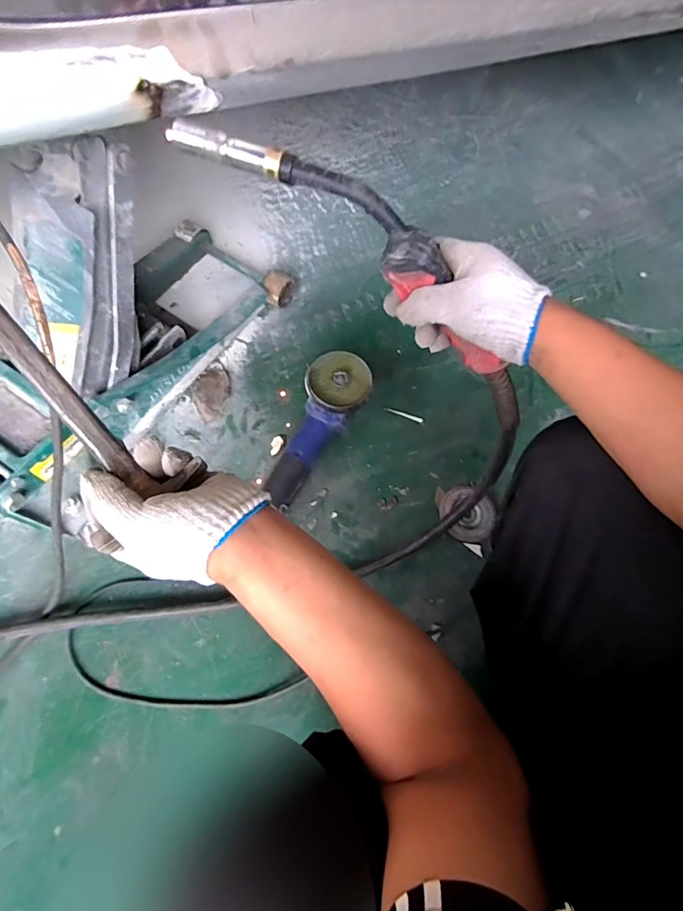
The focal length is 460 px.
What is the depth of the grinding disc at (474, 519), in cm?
78.6
